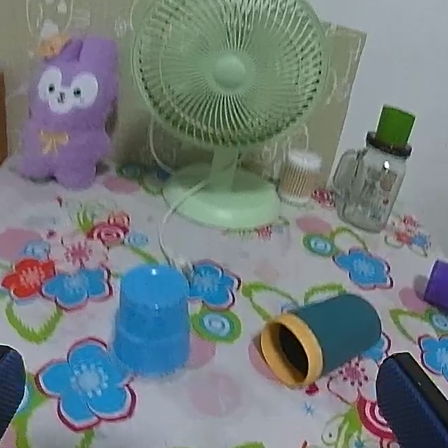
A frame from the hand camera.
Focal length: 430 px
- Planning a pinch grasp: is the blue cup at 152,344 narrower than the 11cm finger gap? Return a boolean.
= True
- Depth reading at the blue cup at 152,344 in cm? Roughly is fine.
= 32
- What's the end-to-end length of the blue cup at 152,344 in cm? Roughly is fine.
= 9
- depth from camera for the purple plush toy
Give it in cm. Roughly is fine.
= 56
